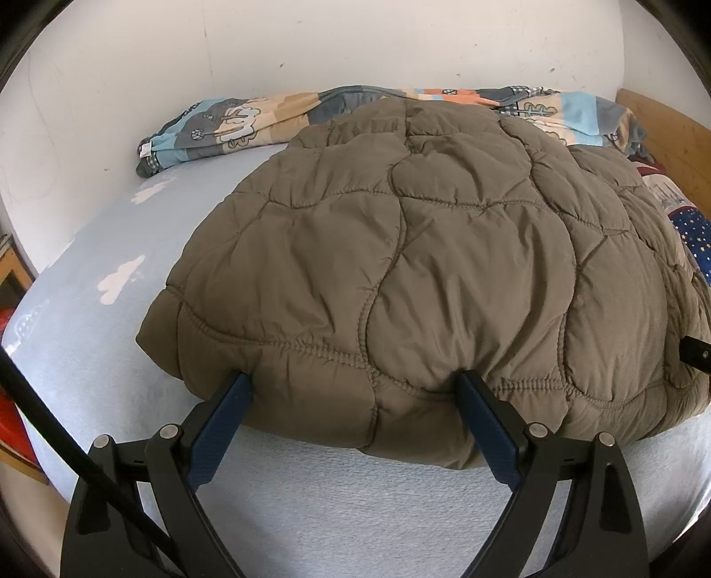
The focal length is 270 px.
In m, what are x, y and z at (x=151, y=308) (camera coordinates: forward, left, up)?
(0.121, 0.112, -0.006)

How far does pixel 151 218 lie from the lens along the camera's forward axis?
0.407m

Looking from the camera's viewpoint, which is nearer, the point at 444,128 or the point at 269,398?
the point at 269,398

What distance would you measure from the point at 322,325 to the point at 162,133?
3.207ft

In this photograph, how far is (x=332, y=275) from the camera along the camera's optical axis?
0.386ft

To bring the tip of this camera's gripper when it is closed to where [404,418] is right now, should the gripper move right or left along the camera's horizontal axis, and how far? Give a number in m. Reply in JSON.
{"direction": "right", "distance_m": 0.021}

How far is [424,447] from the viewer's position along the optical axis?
0.336 feet

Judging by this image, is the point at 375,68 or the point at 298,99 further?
the point at 375,68

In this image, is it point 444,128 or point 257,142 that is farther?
point 257,142

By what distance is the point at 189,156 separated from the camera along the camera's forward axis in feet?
2.120

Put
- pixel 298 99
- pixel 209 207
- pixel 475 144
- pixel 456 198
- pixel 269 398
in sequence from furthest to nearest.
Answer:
pixel 298 99 → pixel 209 207 → pixel 475 144 → pixel 456 198 → pixel 269 398

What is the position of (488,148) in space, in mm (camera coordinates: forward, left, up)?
(151, -92, 102)

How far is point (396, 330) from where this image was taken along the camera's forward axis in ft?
0.339

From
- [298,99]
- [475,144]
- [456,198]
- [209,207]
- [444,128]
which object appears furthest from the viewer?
[298,99]

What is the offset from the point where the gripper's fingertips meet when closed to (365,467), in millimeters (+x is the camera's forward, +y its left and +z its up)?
(5, -7, -63)

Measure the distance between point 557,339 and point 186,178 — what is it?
2.482 ft

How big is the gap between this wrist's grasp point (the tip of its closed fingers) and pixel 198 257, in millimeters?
105

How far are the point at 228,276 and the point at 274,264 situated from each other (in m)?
0.024

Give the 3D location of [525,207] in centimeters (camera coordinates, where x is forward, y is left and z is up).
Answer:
(12.0, -9.2, 4.8)

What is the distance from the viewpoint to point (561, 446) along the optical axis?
0.052 metres

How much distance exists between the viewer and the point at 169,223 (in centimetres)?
37.5

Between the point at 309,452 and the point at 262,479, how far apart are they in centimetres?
3.5

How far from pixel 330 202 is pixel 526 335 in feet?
0.395

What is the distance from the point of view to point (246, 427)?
6.05 inches

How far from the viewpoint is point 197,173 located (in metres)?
0.569

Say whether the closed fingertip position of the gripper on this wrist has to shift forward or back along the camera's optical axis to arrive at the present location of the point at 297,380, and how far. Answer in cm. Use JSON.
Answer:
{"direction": "back", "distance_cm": 2.7}

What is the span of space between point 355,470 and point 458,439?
6.9 centimetres
